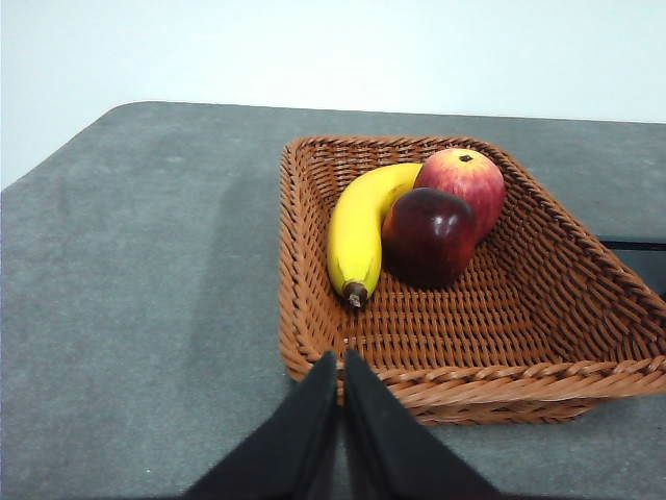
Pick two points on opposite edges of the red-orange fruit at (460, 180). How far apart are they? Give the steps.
True size ≈ 6.7 cm
Edges: (433, 155), (499, 215)
Size in the image = √((499 - 433)² + (215 - 155)²) = 89 px
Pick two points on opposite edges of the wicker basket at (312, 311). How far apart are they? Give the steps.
True size ≈ 19.1 cm
Edges: (280, 280), (640, 280)
Size in the image = 640 - 280 = 360 px
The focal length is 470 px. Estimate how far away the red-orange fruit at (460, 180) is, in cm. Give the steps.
Depth = focal length · true size / size in the image = 470 · 6.7 / 89 = 35.4 cm
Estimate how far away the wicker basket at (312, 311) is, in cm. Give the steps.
Depth = focal length · true size / size in the image = 470 · 19.1 / 360 = 24.9 cm
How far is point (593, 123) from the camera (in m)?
0.710
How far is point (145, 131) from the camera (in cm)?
58.7
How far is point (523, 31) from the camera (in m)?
0.648
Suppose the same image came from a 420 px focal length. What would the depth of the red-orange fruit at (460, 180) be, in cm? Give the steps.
Depth = focal length · true size / size in the image = 420 · 6.7 / 89 = 31.6 cm
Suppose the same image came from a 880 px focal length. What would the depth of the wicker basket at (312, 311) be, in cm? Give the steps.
Depth = focal length · true size / size in the image = 880 · 19.1 / 360 = 46.7 cm
